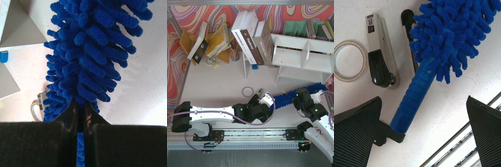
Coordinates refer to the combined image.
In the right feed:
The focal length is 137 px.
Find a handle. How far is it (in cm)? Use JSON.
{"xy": [413, 101], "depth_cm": 15.8}
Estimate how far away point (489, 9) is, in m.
0.143
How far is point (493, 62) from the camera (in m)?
0.259
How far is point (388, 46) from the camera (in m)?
0.286
